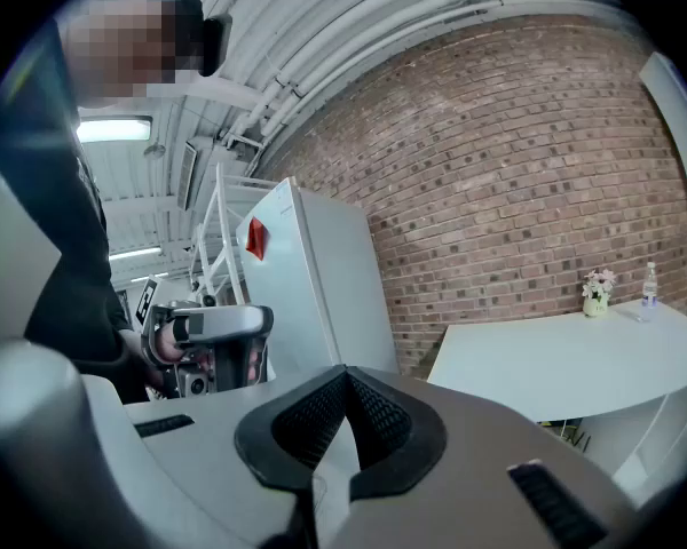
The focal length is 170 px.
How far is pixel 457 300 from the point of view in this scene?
2.643 ft

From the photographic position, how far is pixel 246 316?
13.8cm

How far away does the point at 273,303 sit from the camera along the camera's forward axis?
70.3 cm

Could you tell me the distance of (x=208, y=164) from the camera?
1334 mm

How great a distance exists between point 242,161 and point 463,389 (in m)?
2.385

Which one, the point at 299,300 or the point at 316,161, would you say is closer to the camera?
the point at 299,300

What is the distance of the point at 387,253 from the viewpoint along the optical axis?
1015mm

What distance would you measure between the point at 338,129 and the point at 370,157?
0.409 metres

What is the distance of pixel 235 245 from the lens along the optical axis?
88.8 centimetres

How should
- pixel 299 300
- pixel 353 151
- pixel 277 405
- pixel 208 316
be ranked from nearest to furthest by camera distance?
1. pixel 277 405
2. pixel 208 316
3. pixel 299 300
4. pixel 353 151

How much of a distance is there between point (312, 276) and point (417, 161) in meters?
0.846

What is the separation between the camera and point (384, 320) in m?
0.957

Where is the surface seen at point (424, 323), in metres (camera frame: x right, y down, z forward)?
(0.475, 0.285, 0.936)

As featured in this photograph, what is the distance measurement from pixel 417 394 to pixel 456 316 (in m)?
0.961

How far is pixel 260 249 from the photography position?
2.187 feet

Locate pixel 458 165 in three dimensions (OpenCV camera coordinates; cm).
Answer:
(57.4, -55.5, 69.2)

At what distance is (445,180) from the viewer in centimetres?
74.6

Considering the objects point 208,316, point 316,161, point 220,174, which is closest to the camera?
point 208,316

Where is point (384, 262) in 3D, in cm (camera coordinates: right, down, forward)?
(24.9, -7.4, 103.7)

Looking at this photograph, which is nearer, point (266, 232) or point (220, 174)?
point (266, 232)

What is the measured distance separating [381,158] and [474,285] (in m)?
0.893

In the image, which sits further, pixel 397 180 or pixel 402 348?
pixel 402 348

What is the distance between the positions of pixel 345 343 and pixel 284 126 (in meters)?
2.042
